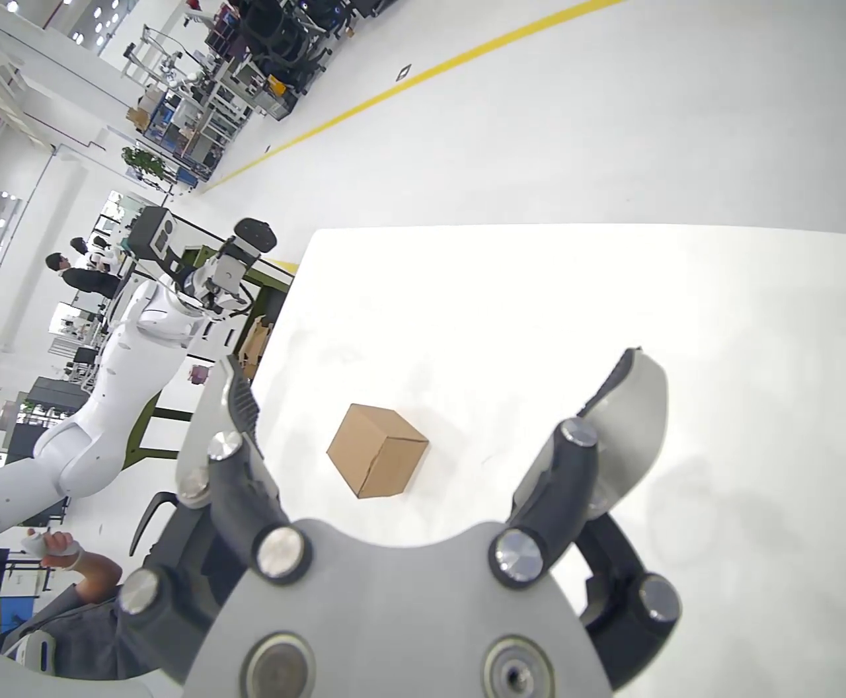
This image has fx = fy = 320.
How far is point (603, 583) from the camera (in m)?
0.072
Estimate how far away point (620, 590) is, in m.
0.066
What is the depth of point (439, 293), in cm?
48.1
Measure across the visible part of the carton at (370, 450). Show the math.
Physical size ~ 11.3 cm
Edge pixels: (336, 432), (412, 474)
Size in pixels = sqrt((412 - 336)**2 + (474 - 432)**2) = 87 px
